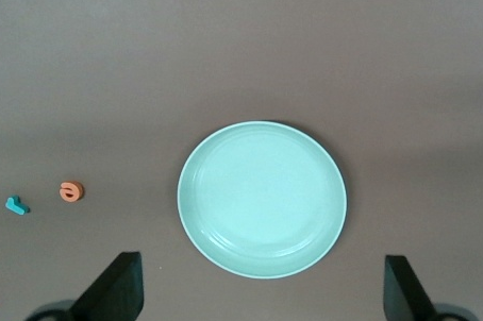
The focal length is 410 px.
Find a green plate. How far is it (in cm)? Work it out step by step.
Position in the image: (263, 199)
Edges: (177, 200), (347, 200)
Apparent span = 347 - 177 = 170 px
Actual span ≈ 20.0 cm
Distance from the camera = focal length × actual span / apparent span = 410 × 20.0 / 170 = 48.2 cm
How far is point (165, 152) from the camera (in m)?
0.498
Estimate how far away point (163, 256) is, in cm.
53.0
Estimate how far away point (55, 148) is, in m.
0.505
